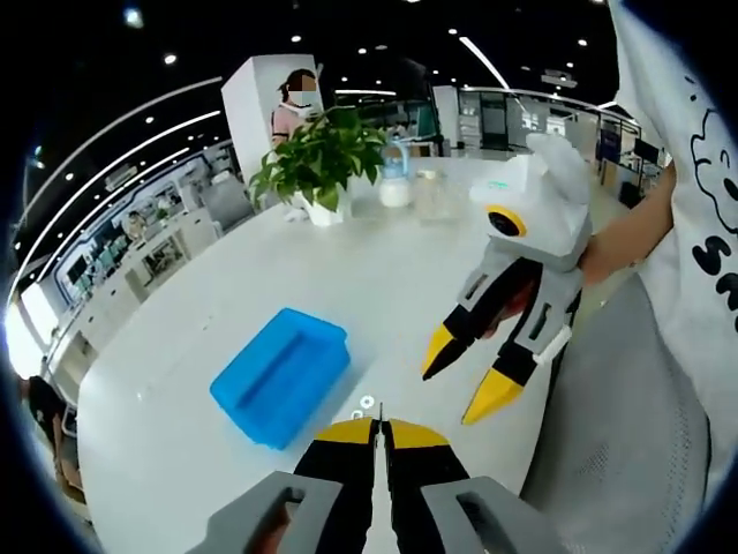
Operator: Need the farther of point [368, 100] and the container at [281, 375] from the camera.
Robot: Point [368, 100].
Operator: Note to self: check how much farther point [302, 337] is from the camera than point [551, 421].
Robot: 15.0 cm.
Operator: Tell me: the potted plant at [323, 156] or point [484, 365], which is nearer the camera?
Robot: Point [484, 365].
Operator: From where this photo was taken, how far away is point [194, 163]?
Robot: 341.2 cm.
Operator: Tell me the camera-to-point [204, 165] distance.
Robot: 363.5 cm.
